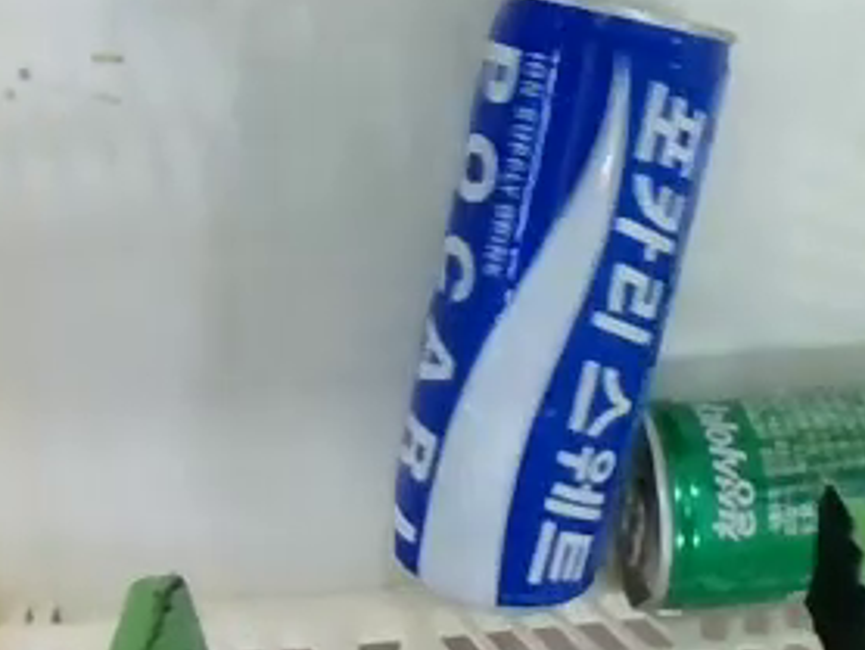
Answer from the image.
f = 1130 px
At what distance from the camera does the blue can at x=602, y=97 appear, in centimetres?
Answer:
21.3cm.
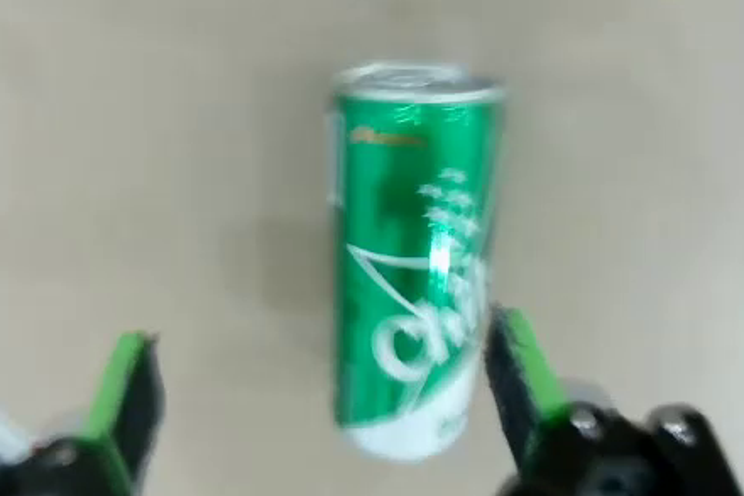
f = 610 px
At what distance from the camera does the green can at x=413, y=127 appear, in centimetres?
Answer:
16.3cm.
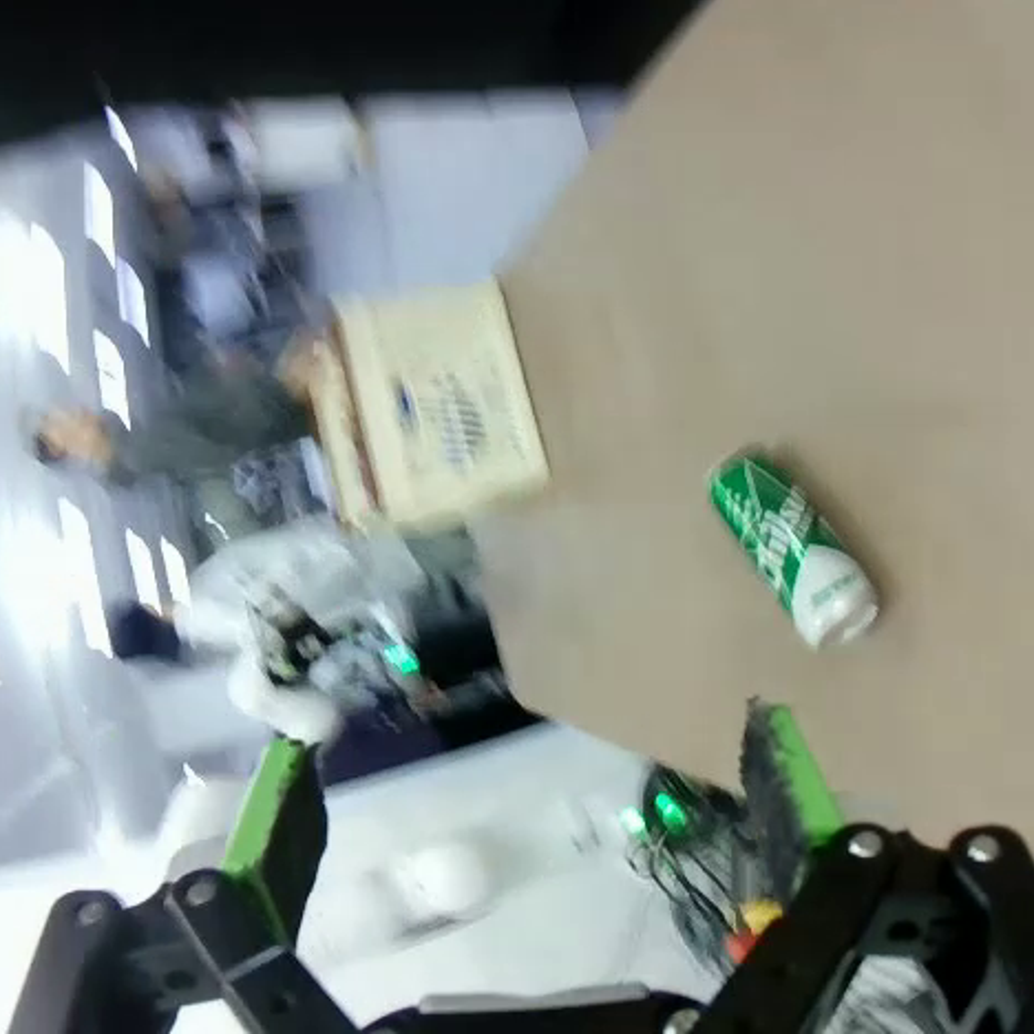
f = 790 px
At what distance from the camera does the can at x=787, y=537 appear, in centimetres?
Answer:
46.3cm.
